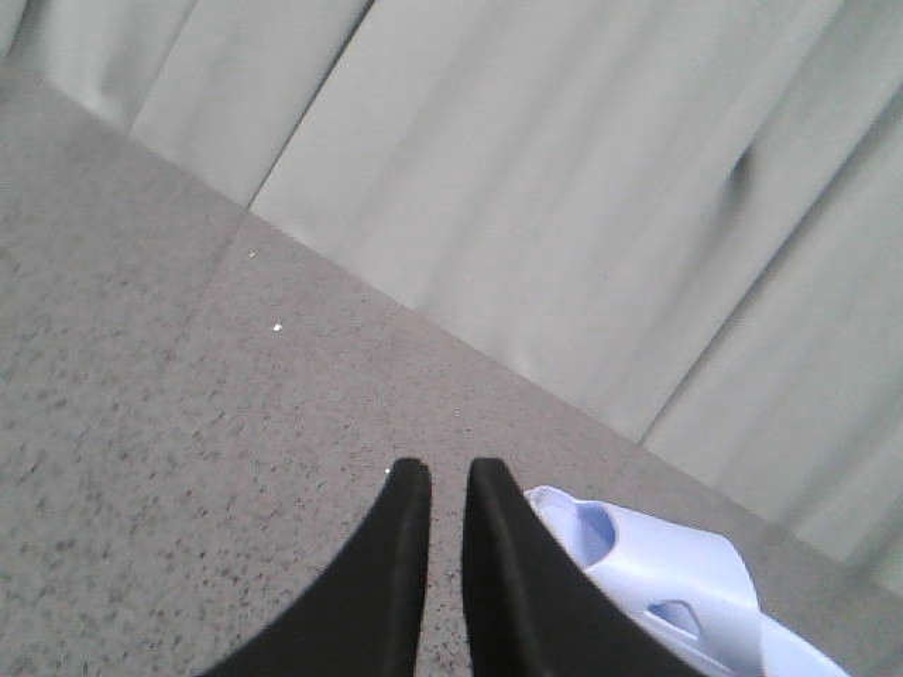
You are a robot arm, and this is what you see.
Estimate how much forward motion is left before the fingertips come level with the slipper at (677, 578). Report lengths in m. About 0.185 meters.
Sideways adjustment for the slipper at (677, 578) (m)? Right by 0.117 meters.
To get the slipper at (677, 578) straight ahead of the gripper, up or down in its camera view? Down.
